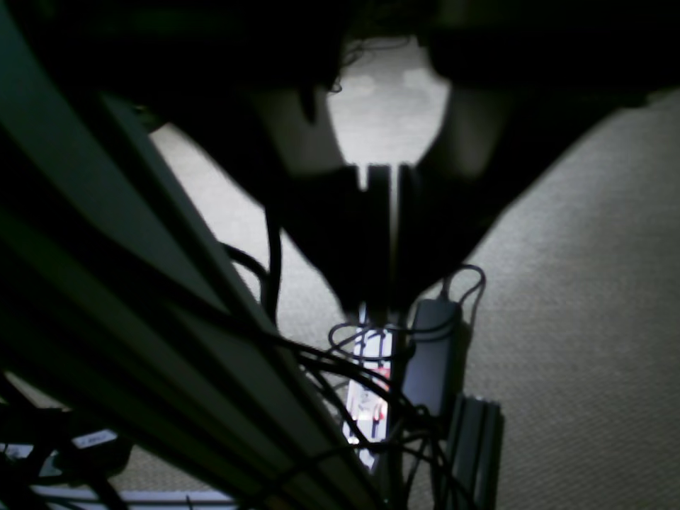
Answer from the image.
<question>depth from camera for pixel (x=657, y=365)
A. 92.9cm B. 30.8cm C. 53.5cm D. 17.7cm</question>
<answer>C.</answer>
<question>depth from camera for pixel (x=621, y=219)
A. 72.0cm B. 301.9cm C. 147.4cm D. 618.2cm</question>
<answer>A.</answer>
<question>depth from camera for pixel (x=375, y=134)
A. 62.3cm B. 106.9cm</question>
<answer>B.</answer>
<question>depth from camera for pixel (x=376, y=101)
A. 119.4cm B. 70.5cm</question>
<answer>A.</answer>
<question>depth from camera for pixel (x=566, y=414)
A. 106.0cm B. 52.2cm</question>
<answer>B.</answer>
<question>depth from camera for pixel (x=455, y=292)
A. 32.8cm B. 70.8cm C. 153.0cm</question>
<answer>B.</answer>
